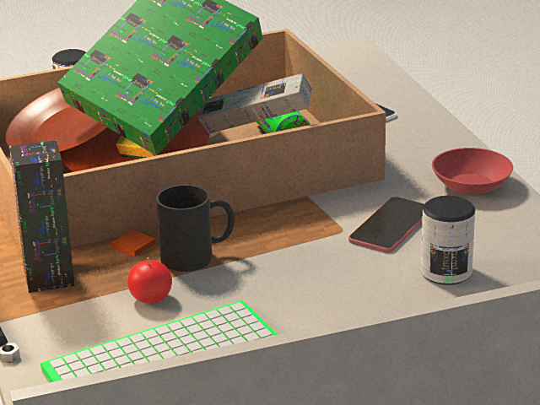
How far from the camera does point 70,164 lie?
2.333 meters

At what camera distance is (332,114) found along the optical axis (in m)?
2.500

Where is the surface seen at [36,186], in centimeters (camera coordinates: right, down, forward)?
(-32.3, -2.3, 201.2)

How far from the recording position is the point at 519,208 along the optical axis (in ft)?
7.470

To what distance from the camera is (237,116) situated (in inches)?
91.80

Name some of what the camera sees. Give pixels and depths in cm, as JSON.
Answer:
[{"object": "box", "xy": [159, 67], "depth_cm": 231.2}]

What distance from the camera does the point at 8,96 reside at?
2.479m

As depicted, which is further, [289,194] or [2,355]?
[289,194]

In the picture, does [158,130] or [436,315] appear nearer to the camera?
[436,315]

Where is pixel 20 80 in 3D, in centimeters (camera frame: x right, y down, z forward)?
(-42.4, -20.7, 247.6)

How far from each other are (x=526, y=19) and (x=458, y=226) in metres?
2.855

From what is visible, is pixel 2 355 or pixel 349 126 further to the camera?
pixel 349 126

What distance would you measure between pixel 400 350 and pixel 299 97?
61.7cm

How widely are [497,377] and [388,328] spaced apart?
188 millimetres

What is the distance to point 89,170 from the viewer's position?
2158 millimetres

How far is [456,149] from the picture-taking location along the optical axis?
2.382 meters

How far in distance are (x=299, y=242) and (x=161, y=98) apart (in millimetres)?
319

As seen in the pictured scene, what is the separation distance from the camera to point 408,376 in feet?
5.934
